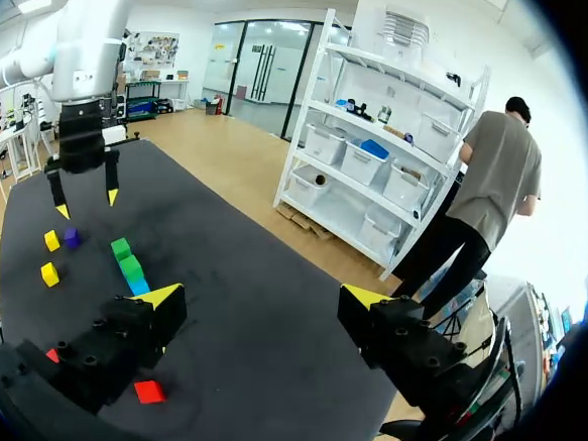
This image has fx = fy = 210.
Compute the depth of the spot at pixel 242,180 in camera coordinates. (Unit: m) Answer: Roughly 2.08m
I need to know which is nearer the camera, the spot at pixel 443,190 or the spot at pixel 251,82. Answer: The spot at pixel 443,190
Which has the larger distance to the camera, the spot at pixel 317,58 or the spot at pixel 258,82? Answer: The spot at pixel 258,82
